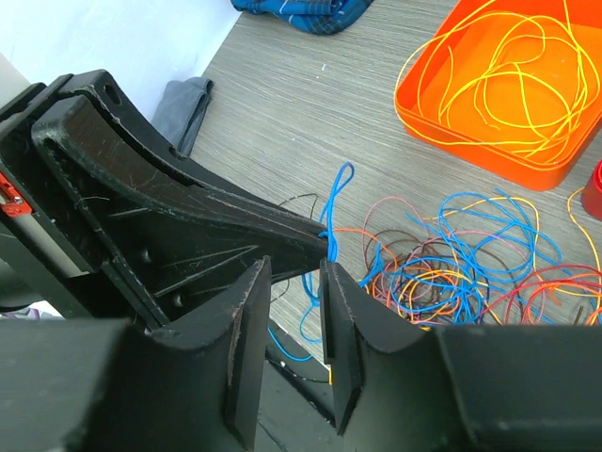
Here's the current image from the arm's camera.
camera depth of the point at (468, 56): 43.5 cm
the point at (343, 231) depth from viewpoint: 45.0 cm
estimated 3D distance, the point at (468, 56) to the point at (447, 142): 13.2 cm
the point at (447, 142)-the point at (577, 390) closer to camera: the point at (577, 390)
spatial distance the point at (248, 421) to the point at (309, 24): 57.5 cm
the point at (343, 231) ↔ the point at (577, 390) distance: 42.0 cm
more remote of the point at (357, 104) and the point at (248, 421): the point at (357, 104)
